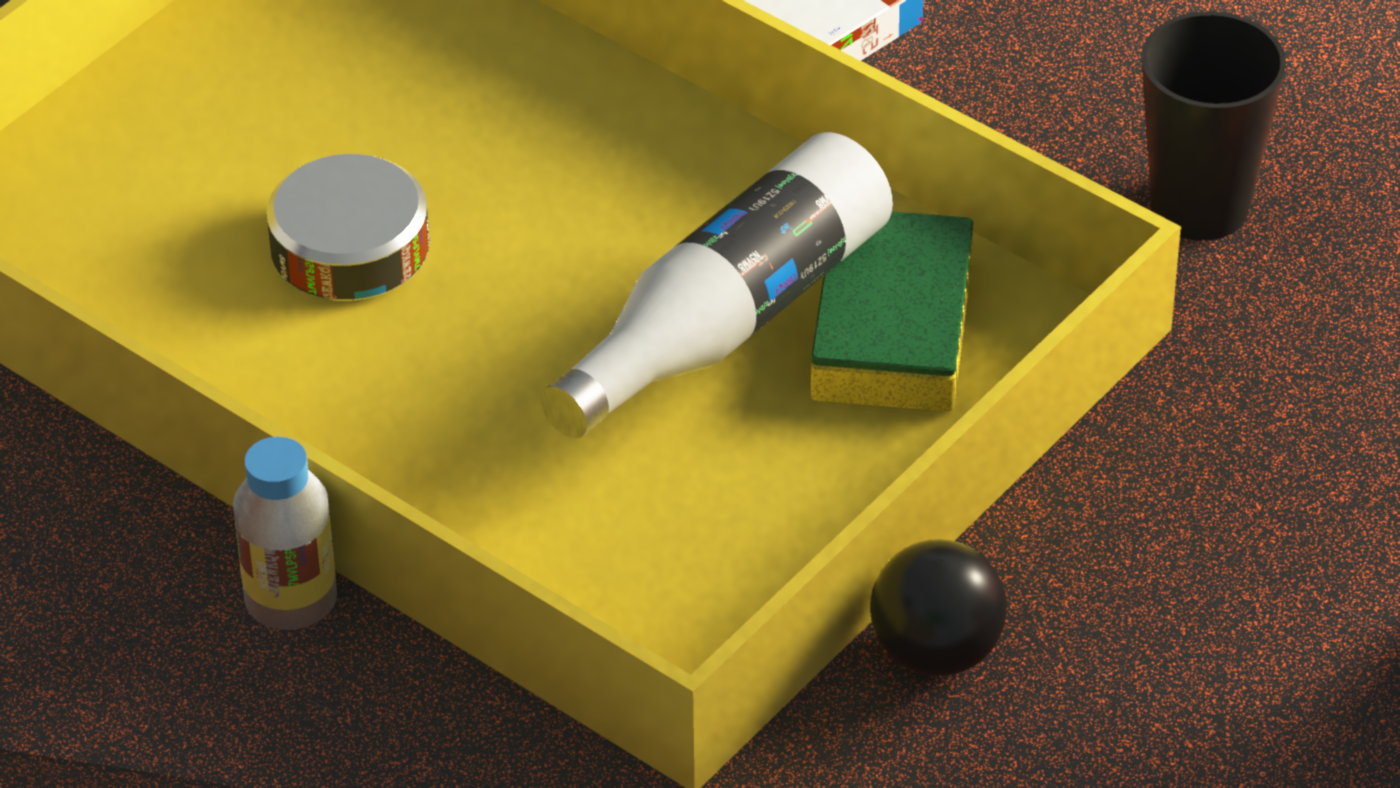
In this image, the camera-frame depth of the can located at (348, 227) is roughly 2.4 m.
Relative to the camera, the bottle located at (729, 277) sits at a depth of 2.3 m.
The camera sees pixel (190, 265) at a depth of 2.5 m.
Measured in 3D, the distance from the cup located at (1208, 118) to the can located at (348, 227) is 0.5 m.
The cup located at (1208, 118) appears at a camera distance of 2.4 m.
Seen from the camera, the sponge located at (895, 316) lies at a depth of 2.4 m.
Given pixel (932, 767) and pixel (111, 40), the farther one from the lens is pixel (111, 40).
